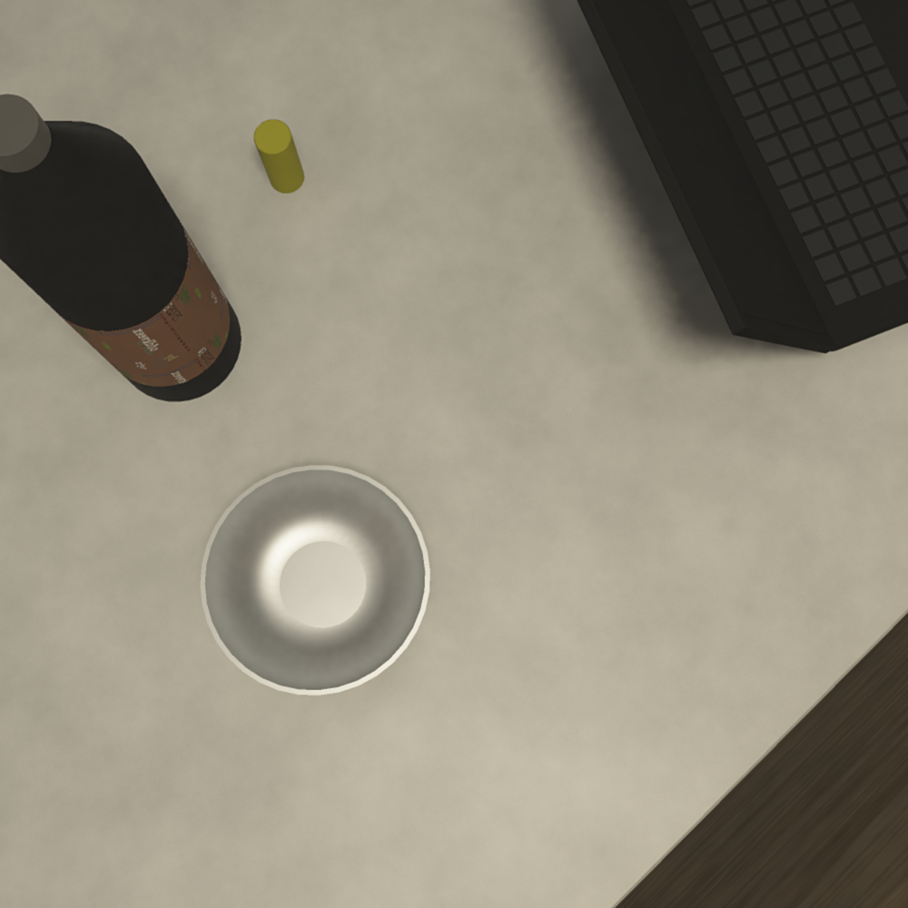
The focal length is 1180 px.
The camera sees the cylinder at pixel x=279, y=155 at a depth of 78.8 cm.
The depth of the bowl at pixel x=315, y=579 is 78.2 cm.
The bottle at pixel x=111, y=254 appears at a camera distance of 58.4 cm.
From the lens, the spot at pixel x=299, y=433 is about 80.7 cm away.
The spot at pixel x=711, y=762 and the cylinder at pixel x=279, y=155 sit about 48.9 cm from each other.
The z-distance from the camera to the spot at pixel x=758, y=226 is 77.0 cm.
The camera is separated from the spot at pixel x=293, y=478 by 76.5 cm.
